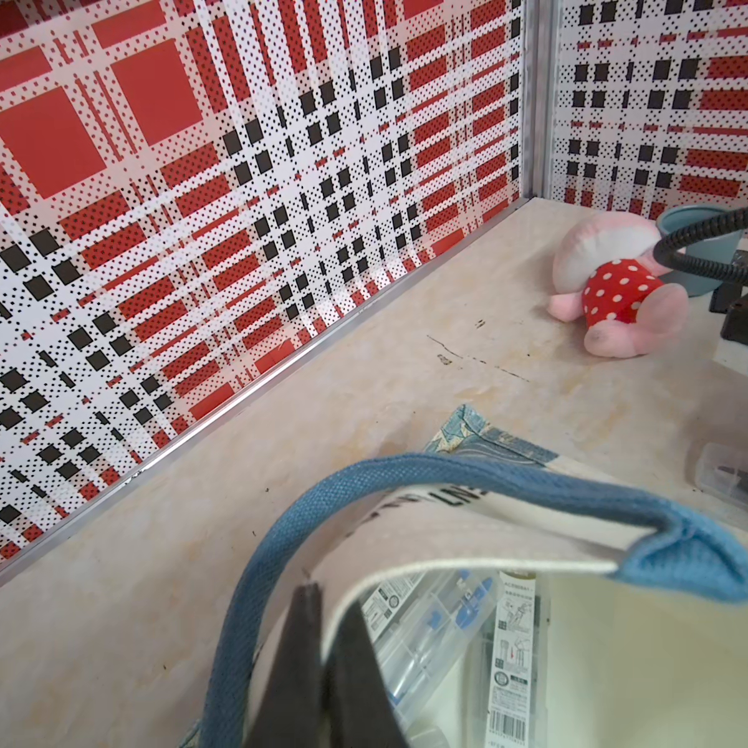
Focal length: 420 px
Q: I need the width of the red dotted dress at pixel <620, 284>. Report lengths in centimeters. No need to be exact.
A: 6
